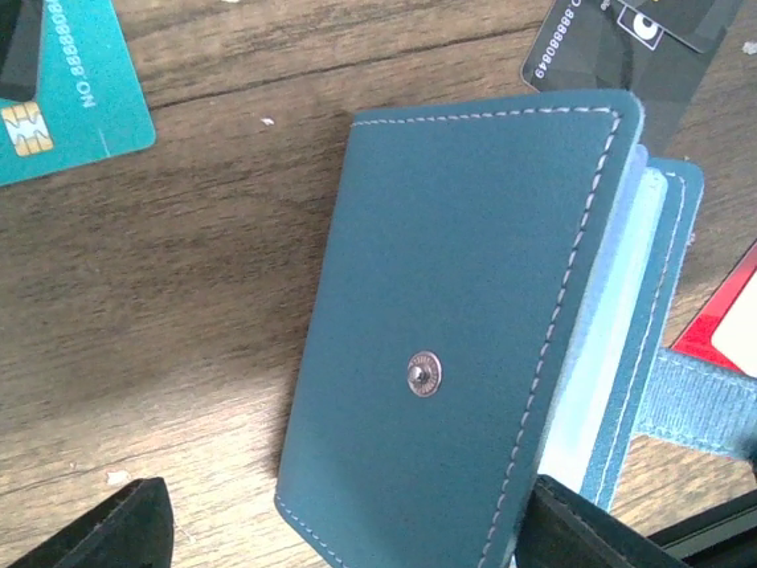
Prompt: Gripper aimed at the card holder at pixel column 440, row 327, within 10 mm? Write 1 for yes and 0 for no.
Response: 0

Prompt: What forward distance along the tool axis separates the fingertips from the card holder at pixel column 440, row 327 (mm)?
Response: I'd say 17 mm.

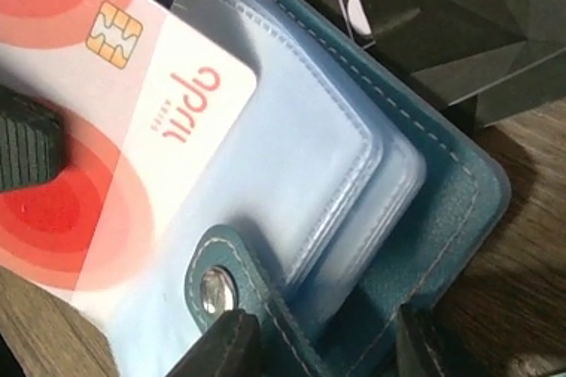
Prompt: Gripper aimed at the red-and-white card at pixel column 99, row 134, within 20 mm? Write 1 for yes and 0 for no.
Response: 0

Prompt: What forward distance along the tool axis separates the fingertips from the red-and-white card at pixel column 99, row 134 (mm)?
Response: I'd say 36 mm.

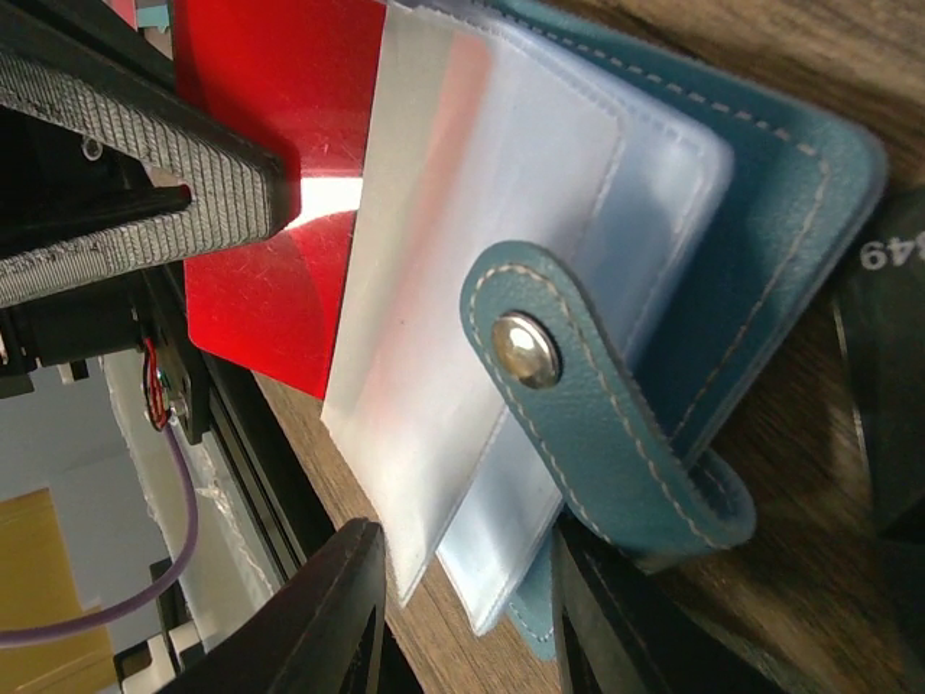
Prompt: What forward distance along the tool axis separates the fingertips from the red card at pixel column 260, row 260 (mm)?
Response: I'd say 38 mm.

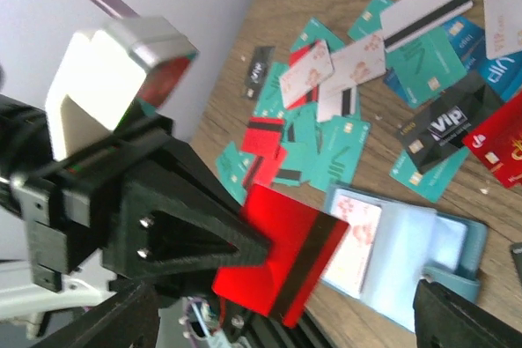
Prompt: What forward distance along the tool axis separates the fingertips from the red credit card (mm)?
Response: I'd say 77 mm.

